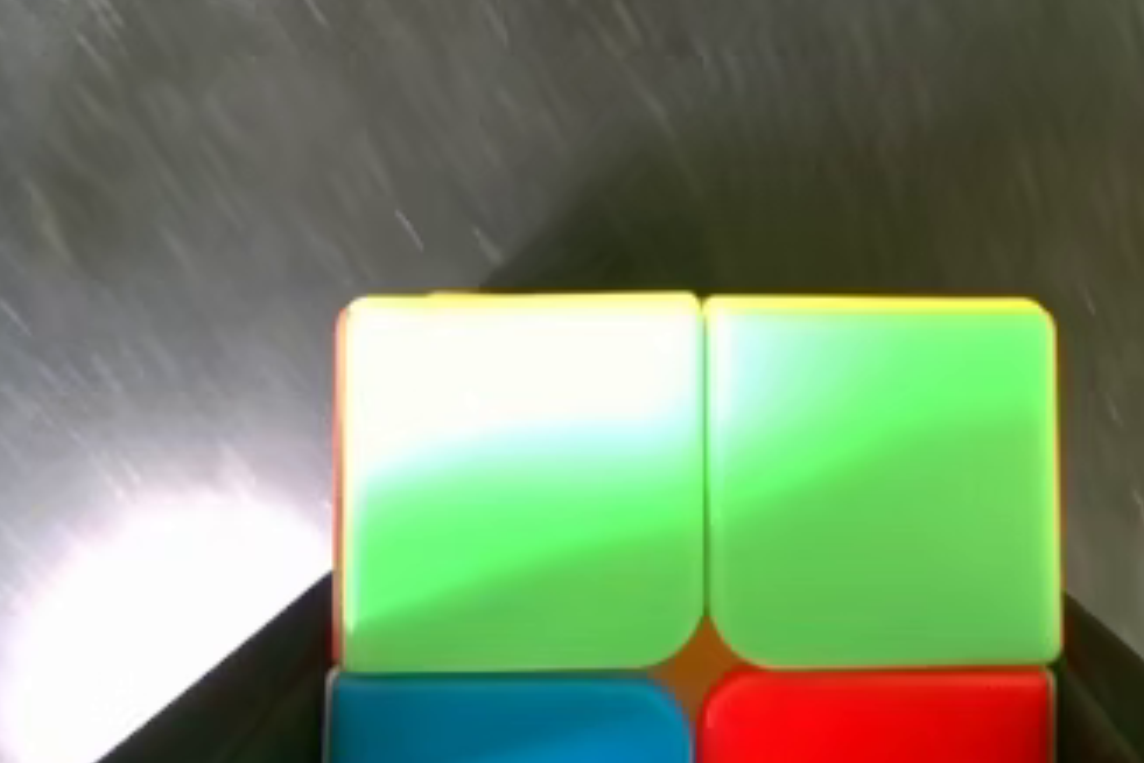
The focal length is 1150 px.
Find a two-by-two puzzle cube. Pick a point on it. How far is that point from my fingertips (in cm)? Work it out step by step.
Where the fingertips would meet: pixel (700, 601), depth ≈ 9.9 cm
Two-by-two puzzle cube: pixel (659, 477), depth ≈ 8.2 cm
Forward = object depth − fingertip depth = 8.2 − 9.9 = -1.7 cm
Right of the fingertips ≈ -0.3 cm
Down from the fingertips ≈ -1.4 cm
Total distance = √(forward² + right² + down²) = √((-1.7)² + (-0.3)² + (-1.4)²) = 2.2 cm
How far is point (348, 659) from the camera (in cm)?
8.1
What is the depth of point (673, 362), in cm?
8.3
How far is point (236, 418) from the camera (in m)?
0.13
